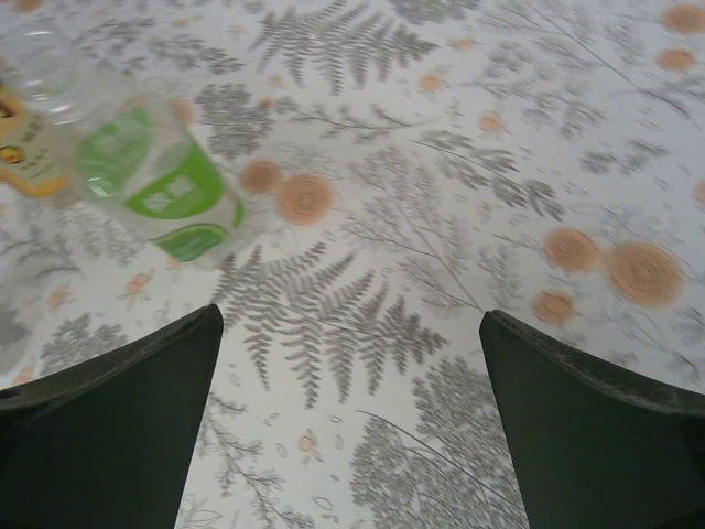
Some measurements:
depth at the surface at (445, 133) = 305 mm
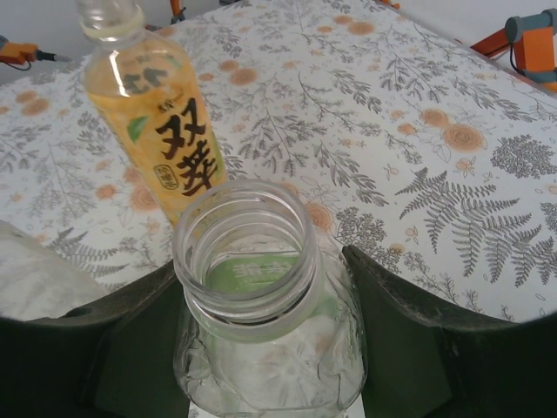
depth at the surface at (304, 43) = 515 mm
